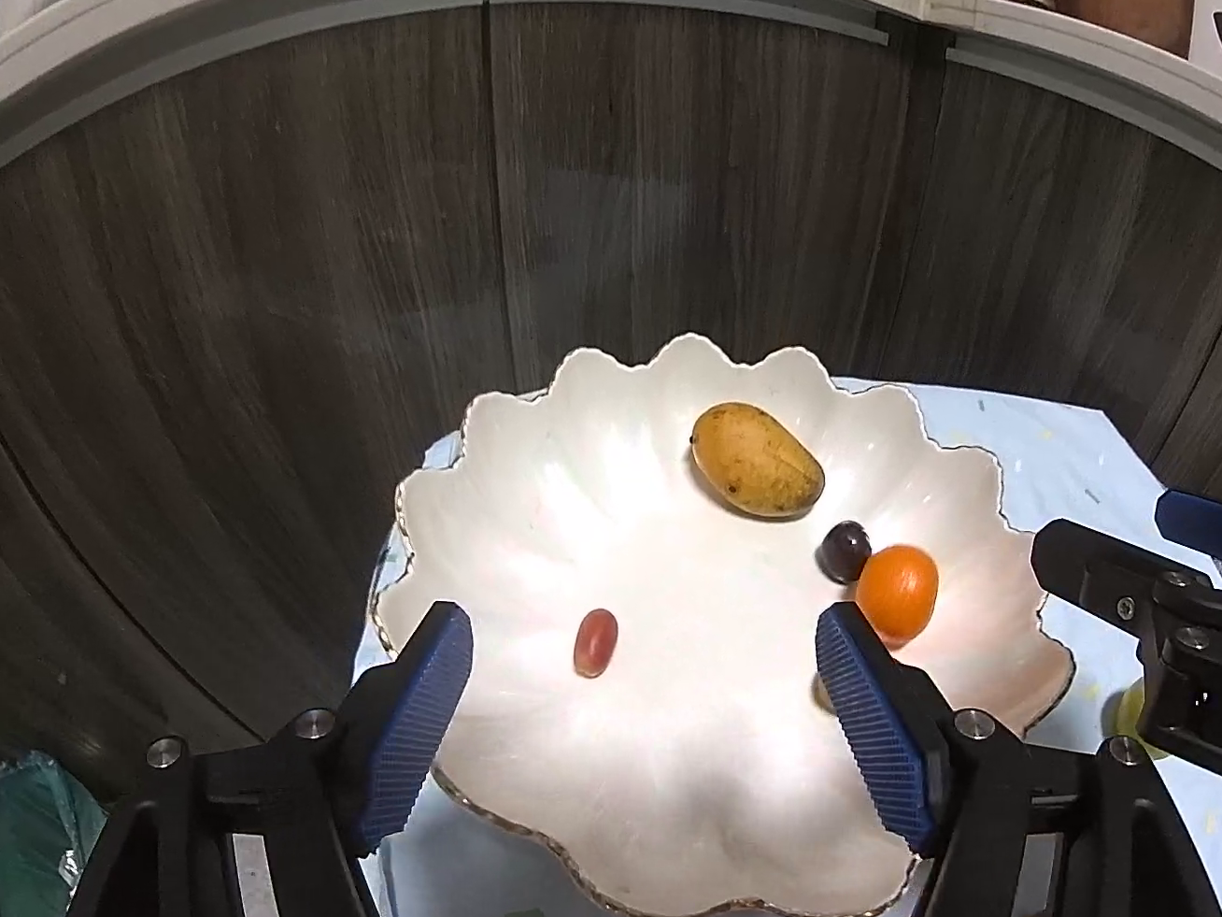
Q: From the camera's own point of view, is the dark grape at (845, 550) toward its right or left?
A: Right.
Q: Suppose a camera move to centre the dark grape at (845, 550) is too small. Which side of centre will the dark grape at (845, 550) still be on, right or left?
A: Right.
